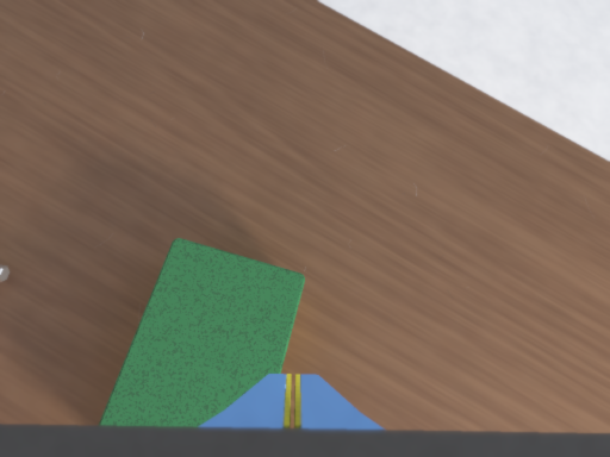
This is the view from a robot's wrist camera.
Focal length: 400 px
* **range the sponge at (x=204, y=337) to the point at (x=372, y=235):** 12 centimetres
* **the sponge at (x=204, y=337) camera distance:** 18 centimetres
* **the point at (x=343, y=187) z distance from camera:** 26 centimetres
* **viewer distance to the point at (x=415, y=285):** 24 centimetres
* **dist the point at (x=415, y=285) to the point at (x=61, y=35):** 28 centimetres
